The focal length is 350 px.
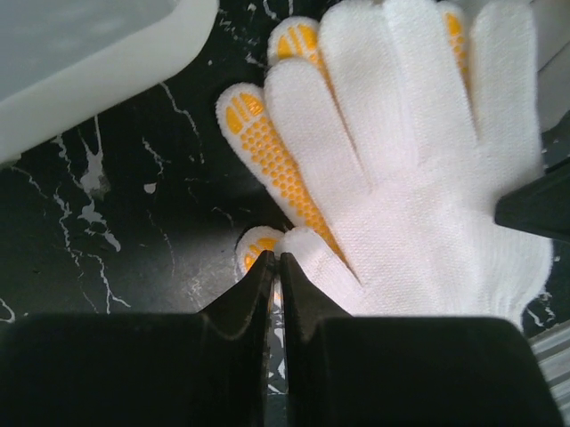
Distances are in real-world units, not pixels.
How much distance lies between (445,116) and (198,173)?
121 millimetres

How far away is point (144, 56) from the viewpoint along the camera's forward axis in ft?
0.250

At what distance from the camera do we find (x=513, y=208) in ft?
0.508

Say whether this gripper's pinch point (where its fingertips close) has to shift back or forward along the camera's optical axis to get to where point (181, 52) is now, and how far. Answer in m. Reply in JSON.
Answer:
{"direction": "back", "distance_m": 0.072}

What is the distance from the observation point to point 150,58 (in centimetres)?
7.7

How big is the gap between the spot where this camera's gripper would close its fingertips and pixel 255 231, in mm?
31

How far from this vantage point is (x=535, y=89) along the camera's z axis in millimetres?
164

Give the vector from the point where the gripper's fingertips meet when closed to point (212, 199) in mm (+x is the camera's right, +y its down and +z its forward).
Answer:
(-32, -27, 23)

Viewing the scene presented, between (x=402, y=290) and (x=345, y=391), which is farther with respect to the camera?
(x=402, y=290)

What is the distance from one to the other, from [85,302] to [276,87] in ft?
0.466

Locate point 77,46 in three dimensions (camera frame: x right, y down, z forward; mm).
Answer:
(-83, -70, 142)

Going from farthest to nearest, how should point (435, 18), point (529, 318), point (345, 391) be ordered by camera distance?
point (529, 318) > point (435, 18) > point (345, 391)

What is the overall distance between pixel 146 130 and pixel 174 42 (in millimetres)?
90

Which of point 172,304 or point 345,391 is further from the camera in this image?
point 172,304

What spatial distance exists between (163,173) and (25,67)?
0.224ft

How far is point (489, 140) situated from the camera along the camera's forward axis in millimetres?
167

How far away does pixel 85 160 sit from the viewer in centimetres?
15.8

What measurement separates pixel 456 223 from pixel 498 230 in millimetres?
25

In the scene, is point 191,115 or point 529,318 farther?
point 529,318

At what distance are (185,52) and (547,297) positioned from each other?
266 millimetres

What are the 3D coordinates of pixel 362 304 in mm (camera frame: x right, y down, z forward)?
(44, 46, 183)

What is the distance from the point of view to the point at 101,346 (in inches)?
1.27

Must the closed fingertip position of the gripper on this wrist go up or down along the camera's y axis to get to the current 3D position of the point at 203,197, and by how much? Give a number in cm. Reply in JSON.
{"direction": "up", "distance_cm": 2.8}

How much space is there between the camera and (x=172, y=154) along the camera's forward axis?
163mm

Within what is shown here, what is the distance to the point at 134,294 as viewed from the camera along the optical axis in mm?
180

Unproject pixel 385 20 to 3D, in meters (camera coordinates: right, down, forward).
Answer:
(0.044, -0.081, 0.142)

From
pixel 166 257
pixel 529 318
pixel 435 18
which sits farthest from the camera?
pixel 529 318
